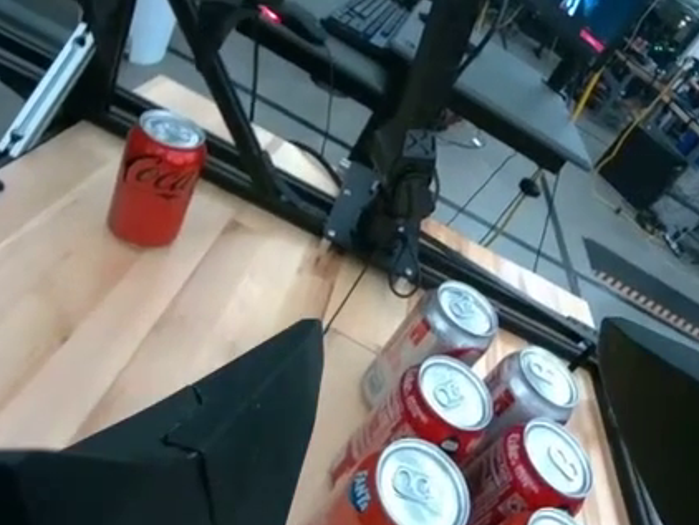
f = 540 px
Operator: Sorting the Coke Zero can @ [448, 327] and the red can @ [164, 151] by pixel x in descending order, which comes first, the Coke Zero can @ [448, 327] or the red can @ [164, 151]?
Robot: the Coke Zero can
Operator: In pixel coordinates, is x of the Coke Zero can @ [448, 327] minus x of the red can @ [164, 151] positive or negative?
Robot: positive
